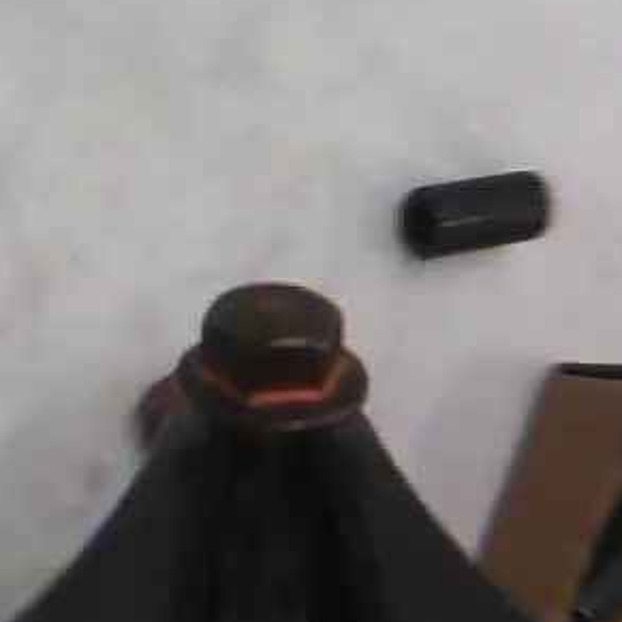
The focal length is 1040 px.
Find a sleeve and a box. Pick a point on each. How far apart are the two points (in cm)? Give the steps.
Sleeve: pixel (475, 214), depth ≈ 24.2 cm
Box: pixel (548, 511), depth ≈ 24.7 cm
Difference across the image ≈ 7.2 cm
Depth difference = 24.7 − 24.2 = 0.5 cm
Distance = √(difference across the image² + depth difference²) = √(7.2² + 0.5²) = 7.2 cm
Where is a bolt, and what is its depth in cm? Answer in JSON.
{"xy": [272, 347], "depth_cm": 10.0}
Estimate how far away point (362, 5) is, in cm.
24.5
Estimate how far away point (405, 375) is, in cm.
25.1
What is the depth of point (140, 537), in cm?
8.7
